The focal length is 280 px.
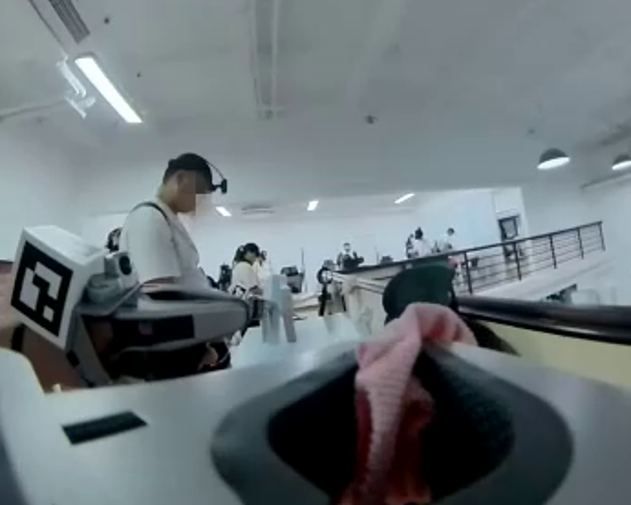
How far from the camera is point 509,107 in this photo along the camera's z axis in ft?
10.56

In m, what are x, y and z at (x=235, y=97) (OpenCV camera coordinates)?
(-1.129, -1.902, 3.297)

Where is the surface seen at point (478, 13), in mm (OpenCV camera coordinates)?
(1485, -2397, 1789)

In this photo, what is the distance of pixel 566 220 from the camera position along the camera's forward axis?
4.10 meters

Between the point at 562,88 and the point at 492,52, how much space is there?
1.54m

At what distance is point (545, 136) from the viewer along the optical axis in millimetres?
3558

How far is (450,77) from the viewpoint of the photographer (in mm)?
2819

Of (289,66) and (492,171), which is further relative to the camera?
(492,171)

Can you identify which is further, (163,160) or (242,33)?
(163,160)

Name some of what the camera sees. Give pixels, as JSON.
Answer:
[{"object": "pink cloth", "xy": [385, 447]}]

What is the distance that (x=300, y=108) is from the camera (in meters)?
3.71

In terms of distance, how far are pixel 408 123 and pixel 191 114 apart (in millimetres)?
3133

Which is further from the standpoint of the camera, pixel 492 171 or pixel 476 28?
pixel 492 171

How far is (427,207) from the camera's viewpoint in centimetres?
493.0

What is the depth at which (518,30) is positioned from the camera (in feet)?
5.99

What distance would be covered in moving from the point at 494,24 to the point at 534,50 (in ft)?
2.49

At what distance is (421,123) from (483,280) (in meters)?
2.97

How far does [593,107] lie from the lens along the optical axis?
2.62m
